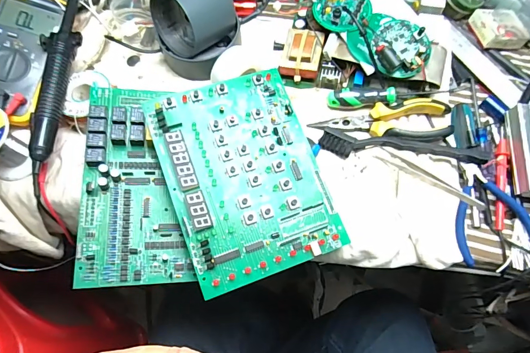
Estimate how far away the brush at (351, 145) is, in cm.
40.6
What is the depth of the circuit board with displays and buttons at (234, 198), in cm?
37.5
